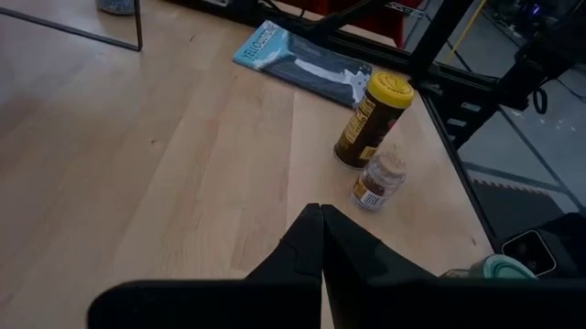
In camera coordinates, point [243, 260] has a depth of 240 mm.
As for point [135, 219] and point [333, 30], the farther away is point [333, 30].
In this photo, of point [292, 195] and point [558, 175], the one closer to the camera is point [292, 195].
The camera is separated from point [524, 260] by 303 mm.
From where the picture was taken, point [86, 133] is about 282 mm away.
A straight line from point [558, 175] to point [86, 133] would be 2824 mm long.
